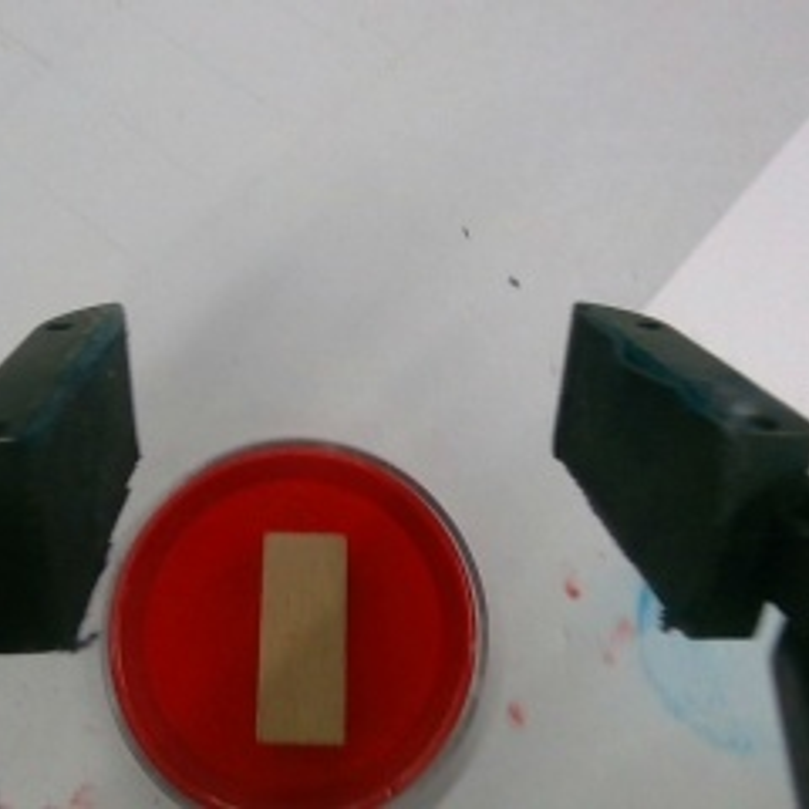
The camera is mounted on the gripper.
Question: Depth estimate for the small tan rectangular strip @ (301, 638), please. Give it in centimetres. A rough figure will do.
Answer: It's about 13 centimetres away.

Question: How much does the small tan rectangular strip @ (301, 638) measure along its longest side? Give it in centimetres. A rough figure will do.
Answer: close to 3 centimetres

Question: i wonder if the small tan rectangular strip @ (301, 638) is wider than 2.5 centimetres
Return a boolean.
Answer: false

